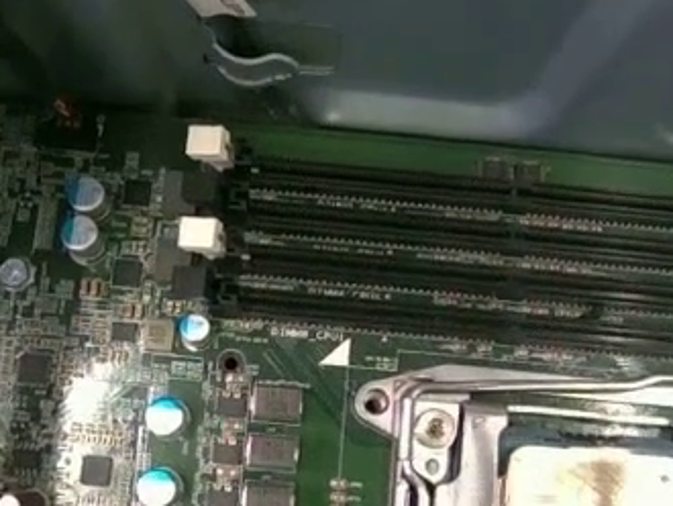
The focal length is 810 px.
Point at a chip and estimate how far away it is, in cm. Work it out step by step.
Position in the image: (276, 402)
Edges: (251, 403), (302, 403)
Span in pixels = 302 − 251 = 51 px
Physical span ≈ 1.1 cm
Depth = focal length × physical span ÷ span in pixels = 810 × 1.1 ÷ 51 = 17.5 cm
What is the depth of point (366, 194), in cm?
18.4
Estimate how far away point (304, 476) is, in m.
0.175
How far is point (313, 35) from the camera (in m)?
0.158
